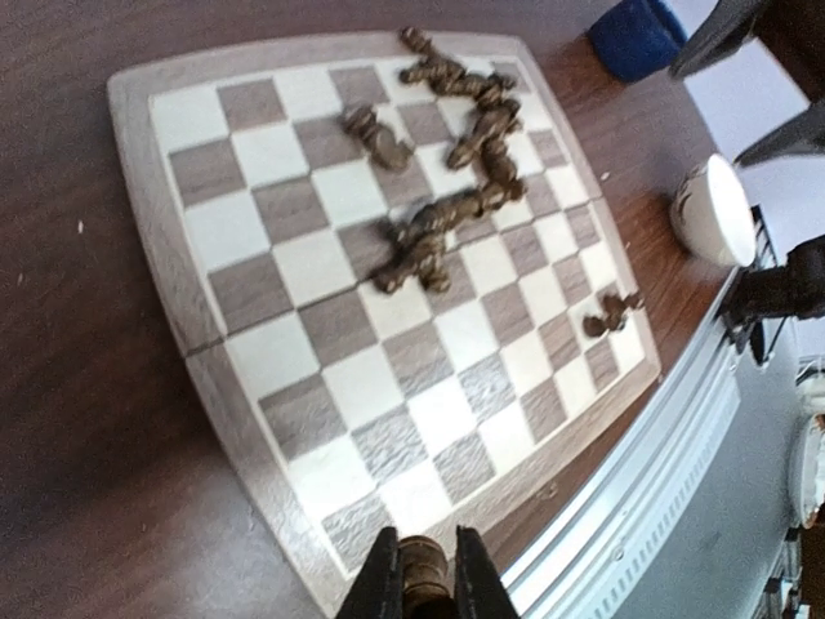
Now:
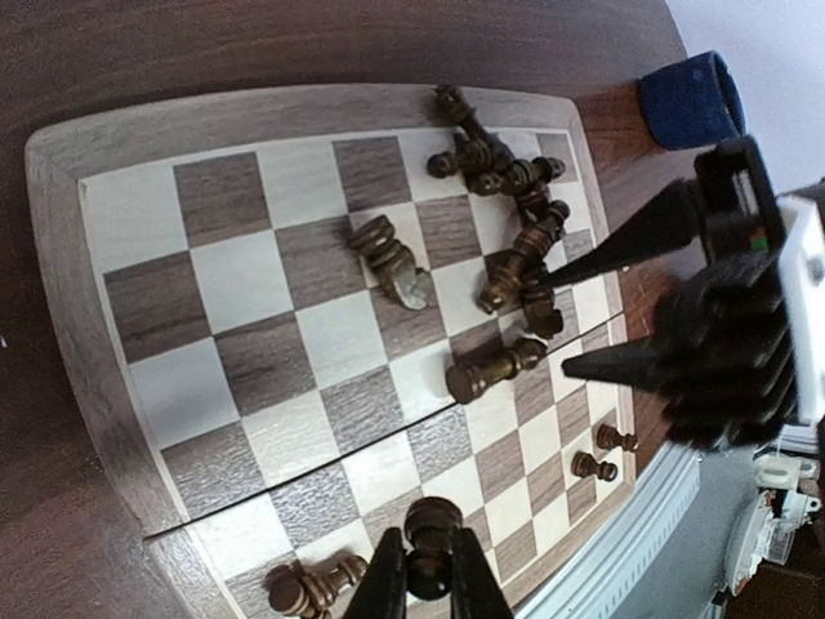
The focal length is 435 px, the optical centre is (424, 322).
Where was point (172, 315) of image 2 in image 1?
[218, 176]
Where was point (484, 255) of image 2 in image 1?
[457, 141]
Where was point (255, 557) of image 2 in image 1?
[286, 373]
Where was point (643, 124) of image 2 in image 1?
[600, 62]
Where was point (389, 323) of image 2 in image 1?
[385, 182]
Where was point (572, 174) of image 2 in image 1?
[526, 88]
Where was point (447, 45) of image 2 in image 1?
[408, 13]
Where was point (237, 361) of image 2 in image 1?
[268, 207]
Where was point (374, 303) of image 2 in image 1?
[372, 170]
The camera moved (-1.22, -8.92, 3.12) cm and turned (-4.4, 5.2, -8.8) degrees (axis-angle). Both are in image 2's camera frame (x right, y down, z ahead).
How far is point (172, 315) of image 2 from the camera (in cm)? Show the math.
In image 1: (218, 176)
Lens distortion: too large to triangulate
Depth by eye ≈ 12.5 cm
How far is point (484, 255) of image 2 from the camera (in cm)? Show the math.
In image 1: (457, 141)
Lens distortion: too large to triangulate
Depth by eye ≈ 19.8 cm
